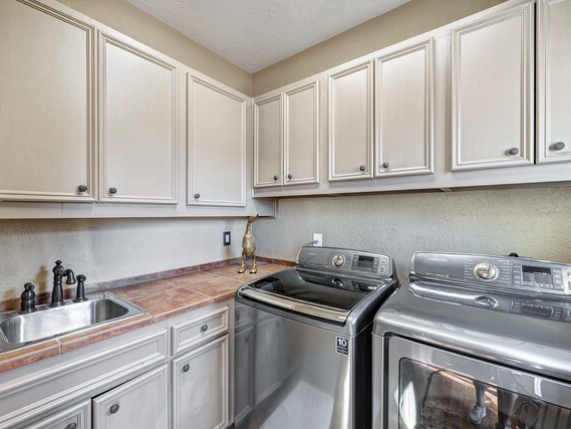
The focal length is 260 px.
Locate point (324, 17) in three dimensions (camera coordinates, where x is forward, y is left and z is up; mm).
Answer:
(1757, -262, 1325)

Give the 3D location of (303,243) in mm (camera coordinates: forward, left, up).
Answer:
(2184, -150, -243)

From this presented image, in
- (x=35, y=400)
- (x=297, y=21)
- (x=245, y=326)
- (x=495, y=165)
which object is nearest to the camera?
(x=35, y=400)

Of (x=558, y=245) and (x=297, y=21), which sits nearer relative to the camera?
(x=558, y=245)

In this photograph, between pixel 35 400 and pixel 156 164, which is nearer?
pixel 35 400

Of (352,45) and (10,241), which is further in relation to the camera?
(352,45)

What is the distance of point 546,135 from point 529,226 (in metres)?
0.51

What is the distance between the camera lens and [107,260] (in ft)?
5.23

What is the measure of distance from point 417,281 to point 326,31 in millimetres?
1813

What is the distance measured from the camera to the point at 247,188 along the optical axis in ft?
6.90

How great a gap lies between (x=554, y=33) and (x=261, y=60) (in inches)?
73.1

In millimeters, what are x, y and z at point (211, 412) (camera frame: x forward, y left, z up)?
(1457, 416, -1105)

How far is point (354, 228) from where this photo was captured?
193cm

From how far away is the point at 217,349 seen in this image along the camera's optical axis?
1.48m

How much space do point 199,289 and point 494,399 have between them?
1.41m

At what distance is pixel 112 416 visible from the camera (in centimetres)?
107

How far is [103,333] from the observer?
3.37 ft

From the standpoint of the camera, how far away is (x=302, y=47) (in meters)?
2.09

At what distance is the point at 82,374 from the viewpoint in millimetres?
995

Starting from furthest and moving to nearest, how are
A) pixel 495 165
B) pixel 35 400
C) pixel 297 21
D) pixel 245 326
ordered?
pixel 297 21 → pixel 245 326 → pixel 495 165 → pixel 35 400

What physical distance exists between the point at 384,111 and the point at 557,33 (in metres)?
0.71

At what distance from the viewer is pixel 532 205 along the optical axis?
4.45ft

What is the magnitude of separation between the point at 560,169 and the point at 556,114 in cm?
23
